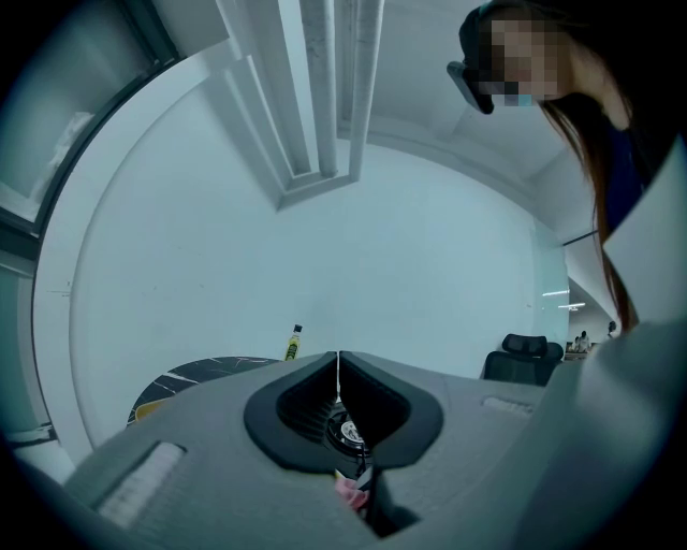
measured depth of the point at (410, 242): 1.074 meters
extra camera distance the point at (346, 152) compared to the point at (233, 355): 0.394 meters
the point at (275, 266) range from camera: 1.063 meters
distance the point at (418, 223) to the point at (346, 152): 0.905 meters
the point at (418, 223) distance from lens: 1.102 meters
